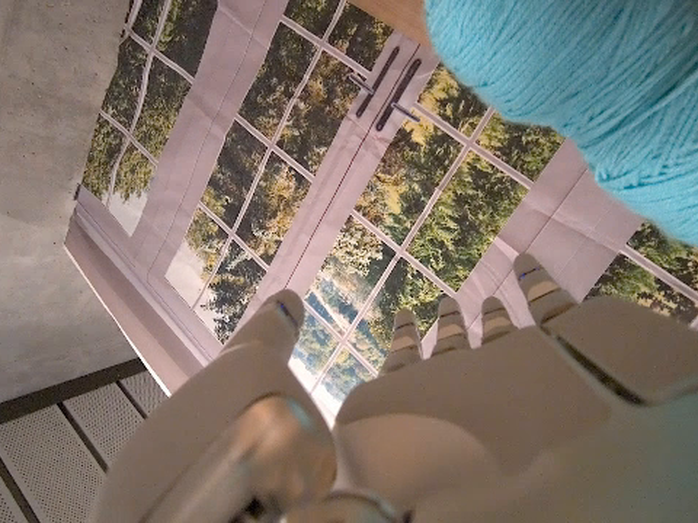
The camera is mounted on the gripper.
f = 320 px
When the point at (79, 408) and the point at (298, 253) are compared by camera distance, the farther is the point at (79, 408).
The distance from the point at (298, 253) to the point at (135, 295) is 20.2 inches.
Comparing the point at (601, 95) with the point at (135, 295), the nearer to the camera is the point at (601, 95).
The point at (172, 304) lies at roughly 32.8 inches from the camera.
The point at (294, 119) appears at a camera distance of 25.8 inches.
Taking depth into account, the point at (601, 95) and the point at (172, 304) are 35.0 inches apart.
